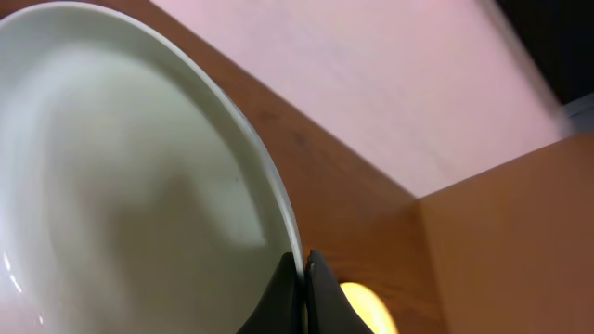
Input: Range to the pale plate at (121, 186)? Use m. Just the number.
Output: 0.126
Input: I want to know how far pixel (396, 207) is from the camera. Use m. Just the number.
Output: 0.771
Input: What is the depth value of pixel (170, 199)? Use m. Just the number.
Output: 0.119
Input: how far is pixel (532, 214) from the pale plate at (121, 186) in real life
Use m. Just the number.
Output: 0.790
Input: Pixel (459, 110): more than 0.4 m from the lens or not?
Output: yes
